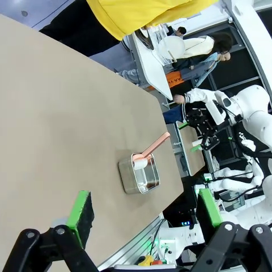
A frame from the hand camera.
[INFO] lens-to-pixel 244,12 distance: 12 feet
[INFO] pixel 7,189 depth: 1 foot
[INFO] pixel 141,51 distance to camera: 4 feet
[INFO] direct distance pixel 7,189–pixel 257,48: 15 feet
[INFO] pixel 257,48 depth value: 12 feet
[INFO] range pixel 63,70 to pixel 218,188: 6 feet
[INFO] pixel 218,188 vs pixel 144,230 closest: pixel 144,230
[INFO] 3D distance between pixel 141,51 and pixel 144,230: 4 feet
